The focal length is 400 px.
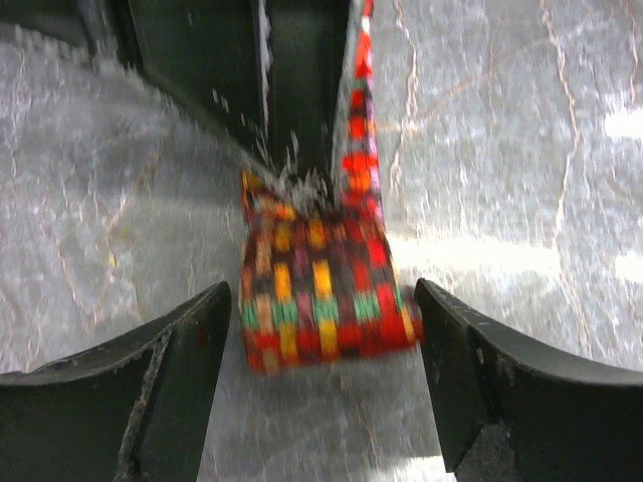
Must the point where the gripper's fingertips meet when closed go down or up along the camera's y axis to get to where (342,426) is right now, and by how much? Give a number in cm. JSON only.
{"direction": "down", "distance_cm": 5.0}

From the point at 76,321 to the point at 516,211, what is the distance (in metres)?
0.182

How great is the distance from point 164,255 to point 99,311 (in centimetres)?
3.2

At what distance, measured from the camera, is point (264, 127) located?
11.7 cm

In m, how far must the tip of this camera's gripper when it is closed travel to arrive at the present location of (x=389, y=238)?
0.035

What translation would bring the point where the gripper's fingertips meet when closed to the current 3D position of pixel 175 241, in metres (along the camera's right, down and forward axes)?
(-0.059, -0.019, 0.009)

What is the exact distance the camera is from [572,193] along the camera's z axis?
0.540 feet

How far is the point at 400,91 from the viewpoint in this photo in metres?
0.172

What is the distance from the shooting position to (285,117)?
116 mm

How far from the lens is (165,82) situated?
0.339 ft

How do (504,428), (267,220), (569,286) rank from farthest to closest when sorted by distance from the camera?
(569,286) > (267,220) > (504,428)

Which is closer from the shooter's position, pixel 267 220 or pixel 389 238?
pixel 267 220

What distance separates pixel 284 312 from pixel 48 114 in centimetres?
14.0

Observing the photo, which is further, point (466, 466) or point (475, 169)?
point (475, 169)

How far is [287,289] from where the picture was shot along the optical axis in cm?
12.0

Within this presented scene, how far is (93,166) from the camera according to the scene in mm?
163

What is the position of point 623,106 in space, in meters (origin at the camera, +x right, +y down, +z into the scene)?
(0.131, -0.060, 0.172)

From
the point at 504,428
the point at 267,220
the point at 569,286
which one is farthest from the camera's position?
the point at 569,286

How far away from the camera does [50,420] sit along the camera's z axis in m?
0.053

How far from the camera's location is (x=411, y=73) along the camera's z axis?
17.3cm

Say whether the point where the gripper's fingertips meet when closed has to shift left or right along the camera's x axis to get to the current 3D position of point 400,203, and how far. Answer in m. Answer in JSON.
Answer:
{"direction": "right", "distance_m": 0.032}

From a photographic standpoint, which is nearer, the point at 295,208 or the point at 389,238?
the point at 295,208

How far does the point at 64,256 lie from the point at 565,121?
21.7cm

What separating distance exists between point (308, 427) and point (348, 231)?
0.247 feet

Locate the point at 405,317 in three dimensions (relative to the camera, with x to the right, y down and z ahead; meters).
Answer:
(0.023, 0.023, 0.118)

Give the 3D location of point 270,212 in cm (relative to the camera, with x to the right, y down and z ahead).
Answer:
(-2.0, -1.1, 13.8)

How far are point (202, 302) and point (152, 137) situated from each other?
86 mm
